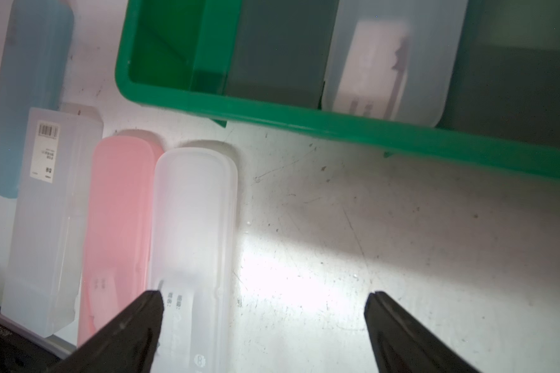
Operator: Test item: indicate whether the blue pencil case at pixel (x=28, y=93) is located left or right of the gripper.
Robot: Hmm, left.
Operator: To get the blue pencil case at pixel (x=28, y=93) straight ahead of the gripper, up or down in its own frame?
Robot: Shift up.
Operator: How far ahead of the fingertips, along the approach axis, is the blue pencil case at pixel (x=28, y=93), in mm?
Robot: Looks like 181mm.
